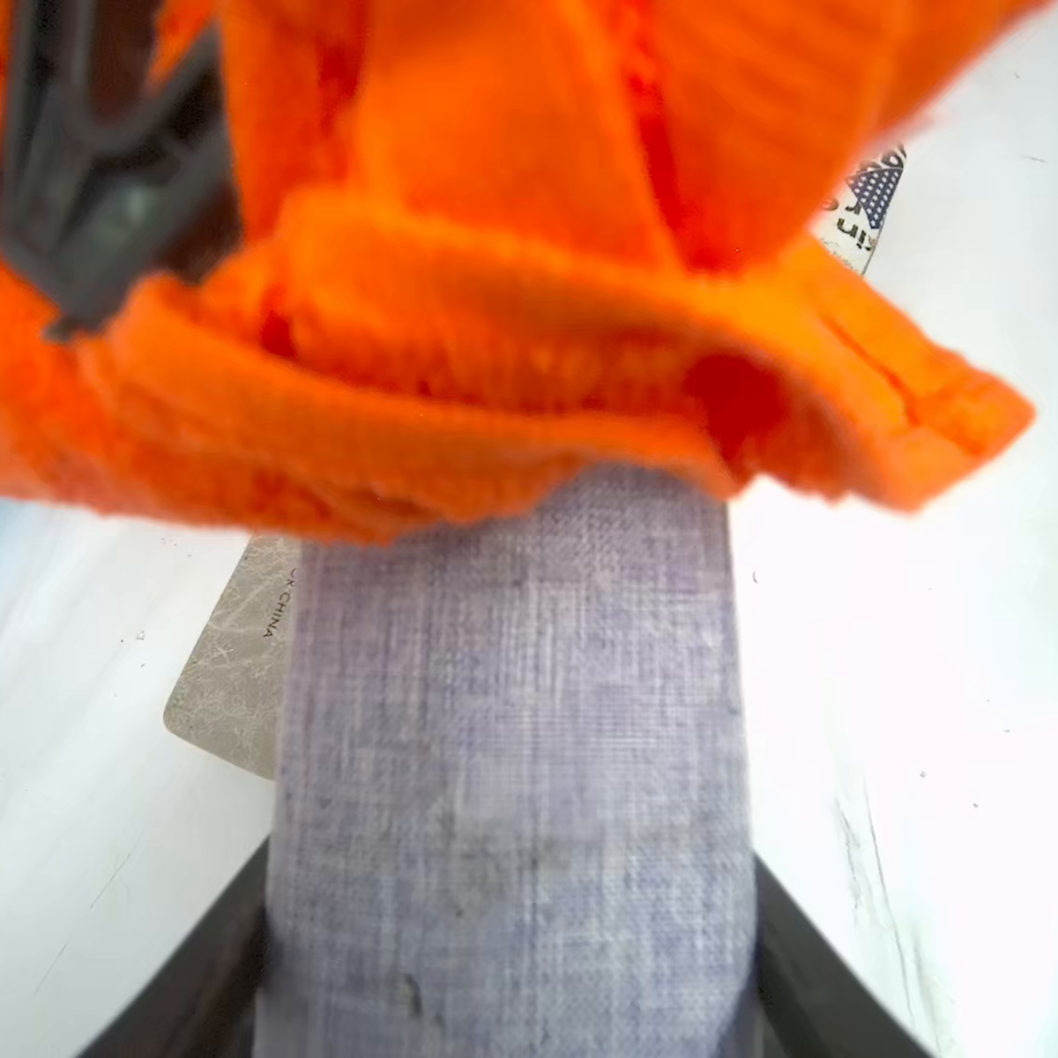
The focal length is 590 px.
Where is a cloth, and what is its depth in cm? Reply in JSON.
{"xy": [509, 883], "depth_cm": 6.3}
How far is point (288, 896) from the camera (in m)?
0.067
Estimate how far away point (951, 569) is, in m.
0.226
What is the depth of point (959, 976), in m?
0.179
